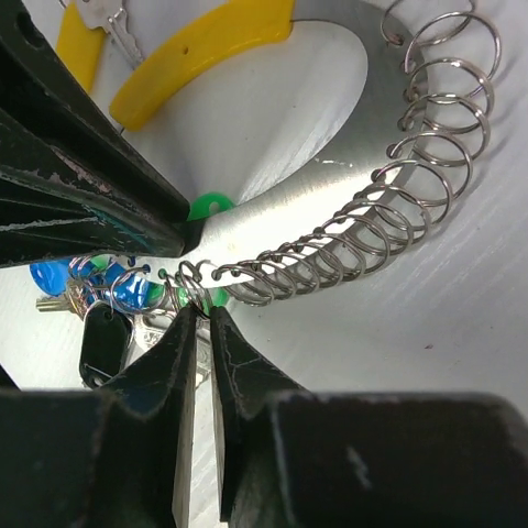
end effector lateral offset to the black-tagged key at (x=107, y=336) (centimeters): left by 4.3
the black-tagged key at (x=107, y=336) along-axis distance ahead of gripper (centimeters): 1.5
